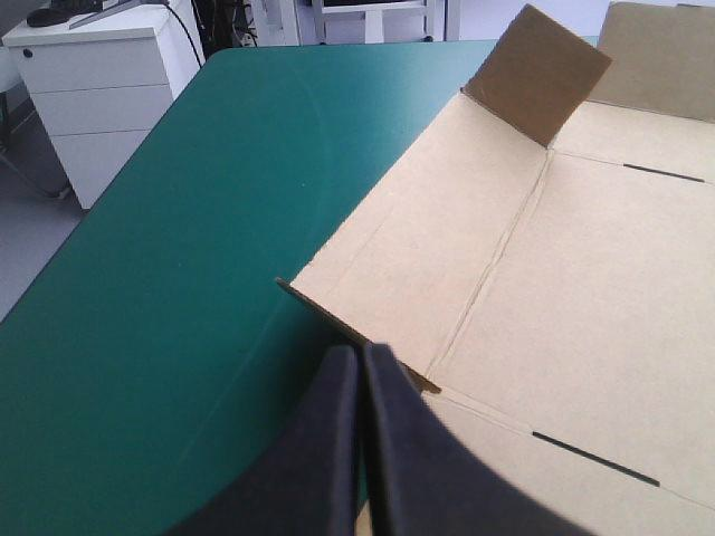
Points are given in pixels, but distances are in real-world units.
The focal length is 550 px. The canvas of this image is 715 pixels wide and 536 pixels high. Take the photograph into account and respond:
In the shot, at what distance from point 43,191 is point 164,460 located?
78.38 inches

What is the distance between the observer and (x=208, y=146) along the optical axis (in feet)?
1.800

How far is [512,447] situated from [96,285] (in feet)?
0.987

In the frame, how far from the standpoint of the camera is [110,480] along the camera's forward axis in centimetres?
28.8

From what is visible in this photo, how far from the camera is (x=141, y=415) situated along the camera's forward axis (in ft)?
1.037

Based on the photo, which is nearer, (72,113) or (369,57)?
(369,57)

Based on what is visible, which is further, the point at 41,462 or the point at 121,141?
the point at 121,141

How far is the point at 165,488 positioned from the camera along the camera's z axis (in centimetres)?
28.3

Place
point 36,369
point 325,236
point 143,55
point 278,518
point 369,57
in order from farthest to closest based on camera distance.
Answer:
point 143,55 → point 369,57 → point 325,236 → point 36,369 → point 278,518

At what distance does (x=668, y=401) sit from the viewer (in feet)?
0.981

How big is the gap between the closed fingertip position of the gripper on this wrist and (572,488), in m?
0.200

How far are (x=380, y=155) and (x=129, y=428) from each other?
0.313 metres

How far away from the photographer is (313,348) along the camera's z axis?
34.4 cm

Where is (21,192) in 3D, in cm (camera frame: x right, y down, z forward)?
(-123.3, -17.8, 208.1)

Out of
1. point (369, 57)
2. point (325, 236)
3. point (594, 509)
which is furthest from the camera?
point (369, 57)

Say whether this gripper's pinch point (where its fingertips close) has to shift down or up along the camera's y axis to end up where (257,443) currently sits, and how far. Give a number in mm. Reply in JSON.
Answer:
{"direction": "down", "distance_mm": 78}

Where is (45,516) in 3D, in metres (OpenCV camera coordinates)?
(-0.152, 0.137, 0.276)

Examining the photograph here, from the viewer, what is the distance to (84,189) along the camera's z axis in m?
1.846

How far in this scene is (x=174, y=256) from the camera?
42.2cm

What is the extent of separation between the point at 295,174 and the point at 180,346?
20.2 cm

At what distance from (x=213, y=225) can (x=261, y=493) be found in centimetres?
39.8

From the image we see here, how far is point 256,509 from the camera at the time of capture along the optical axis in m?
0.063

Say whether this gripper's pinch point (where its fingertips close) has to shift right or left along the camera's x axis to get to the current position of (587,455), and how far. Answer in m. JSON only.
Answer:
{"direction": "right", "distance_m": 0.116}

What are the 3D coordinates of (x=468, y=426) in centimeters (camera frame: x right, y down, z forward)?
(6.0, 9.6, 28.8)

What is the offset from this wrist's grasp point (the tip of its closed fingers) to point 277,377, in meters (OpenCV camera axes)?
(-0.046, 0.051, 0.209)

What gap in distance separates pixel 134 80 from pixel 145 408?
1.487 metres
